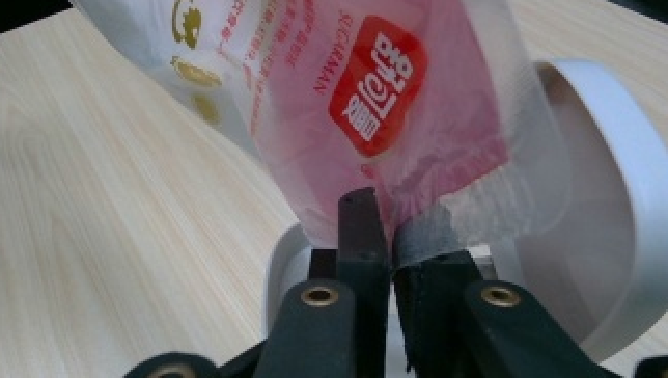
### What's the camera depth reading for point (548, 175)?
0.074 meters.

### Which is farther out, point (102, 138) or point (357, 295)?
Point (102, 138).

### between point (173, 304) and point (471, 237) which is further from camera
Point (173, 304).

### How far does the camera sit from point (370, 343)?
0.079 meters.

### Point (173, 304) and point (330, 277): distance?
0.219 meters.

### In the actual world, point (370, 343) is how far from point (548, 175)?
0.042 meters.

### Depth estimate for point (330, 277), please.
0.088 meters.

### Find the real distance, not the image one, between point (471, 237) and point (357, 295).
0.025 meters.

